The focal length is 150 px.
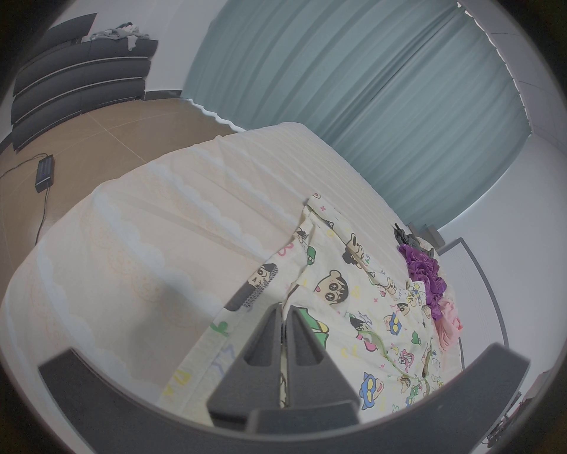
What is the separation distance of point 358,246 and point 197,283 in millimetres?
229

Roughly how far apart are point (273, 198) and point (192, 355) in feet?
0.677

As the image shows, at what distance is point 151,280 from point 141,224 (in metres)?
0.050

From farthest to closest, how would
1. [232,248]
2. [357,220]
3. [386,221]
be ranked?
[386,221], [357,220], [232,248]

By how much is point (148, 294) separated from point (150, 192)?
100mm

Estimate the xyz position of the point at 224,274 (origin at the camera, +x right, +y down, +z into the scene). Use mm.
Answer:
(-50, 41, 123)

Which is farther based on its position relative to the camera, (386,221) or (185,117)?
(185,117)

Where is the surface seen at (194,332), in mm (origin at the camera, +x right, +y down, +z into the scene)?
(-61, 73, 83)

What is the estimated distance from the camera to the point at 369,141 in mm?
1102

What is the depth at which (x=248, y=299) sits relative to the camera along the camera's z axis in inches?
4.71

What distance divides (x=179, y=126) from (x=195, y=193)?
1.245m

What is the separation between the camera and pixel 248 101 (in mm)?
1152

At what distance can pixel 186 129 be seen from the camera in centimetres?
91.7

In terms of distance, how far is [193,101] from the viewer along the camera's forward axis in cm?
120.8

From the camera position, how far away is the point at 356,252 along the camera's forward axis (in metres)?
0.232

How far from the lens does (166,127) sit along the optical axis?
0.803 m

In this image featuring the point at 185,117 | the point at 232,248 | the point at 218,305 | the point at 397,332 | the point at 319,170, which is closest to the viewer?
the point at 218,305

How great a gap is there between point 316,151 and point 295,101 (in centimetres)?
86.4

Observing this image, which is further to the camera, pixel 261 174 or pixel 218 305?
pixel 261 174

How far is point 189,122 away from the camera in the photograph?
100.2 cm

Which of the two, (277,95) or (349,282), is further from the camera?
(277,95)

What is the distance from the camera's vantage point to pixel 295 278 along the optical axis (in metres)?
0.157

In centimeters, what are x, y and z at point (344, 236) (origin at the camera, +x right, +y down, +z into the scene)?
(9.9, 1.6, 23.7)
